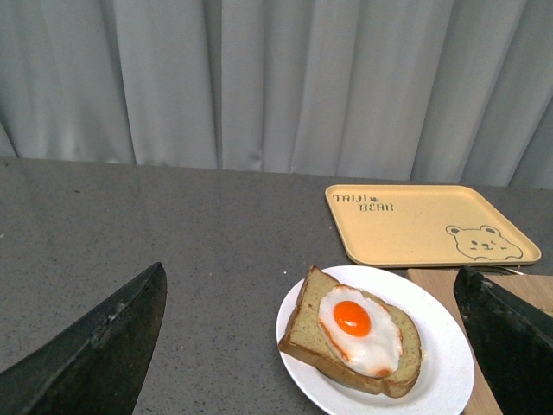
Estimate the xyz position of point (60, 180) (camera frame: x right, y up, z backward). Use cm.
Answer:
(-42.8, 6.4, -67.8)

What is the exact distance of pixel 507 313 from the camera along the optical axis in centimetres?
7.8

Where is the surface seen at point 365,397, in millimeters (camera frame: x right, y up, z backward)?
(87, -179, -331)

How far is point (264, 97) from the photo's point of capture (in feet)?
2.158

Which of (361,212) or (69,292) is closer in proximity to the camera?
(69,292)

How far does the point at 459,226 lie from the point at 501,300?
59.4 centimetres

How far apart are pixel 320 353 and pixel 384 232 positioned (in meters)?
0.299

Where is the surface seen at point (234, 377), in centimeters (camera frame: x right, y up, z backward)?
(-4.2, -16.6, -34.7)

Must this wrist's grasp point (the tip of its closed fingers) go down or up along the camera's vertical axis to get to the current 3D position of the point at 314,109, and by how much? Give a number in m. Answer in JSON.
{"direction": "up", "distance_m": 0.215}

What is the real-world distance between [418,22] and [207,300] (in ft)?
1.821

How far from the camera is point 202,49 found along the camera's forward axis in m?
0.608

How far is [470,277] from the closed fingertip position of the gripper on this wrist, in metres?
0.043

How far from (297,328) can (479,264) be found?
33.3cm

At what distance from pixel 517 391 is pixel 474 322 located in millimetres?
17

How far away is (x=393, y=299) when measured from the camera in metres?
0.422

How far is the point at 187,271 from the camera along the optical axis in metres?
0.475

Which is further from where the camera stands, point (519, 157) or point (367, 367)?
point (519, 157)

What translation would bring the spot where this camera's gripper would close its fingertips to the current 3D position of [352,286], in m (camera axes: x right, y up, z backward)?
(0.084, -0.074, -0.328)

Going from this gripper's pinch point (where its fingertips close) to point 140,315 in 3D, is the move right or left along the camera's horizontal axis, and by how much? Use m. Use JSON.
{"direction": "left", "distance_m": 0.042}

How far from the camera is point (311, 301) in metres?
0.382

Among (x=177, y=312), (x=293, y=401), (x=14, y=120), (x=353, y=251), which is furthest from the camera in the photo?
(x=14, y=120)

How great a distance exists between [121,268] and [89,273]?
40 millimetres

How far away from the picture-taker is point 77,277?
452mm

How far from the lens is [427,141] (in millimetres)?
708

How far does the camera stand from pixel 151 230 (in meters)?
0.549

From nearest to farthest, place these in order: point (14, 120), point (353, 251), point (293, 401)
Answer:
point (293, 401) → point (353, 251) → point (14, 120)

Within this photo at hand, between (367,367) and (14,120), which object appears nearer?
(367,367)
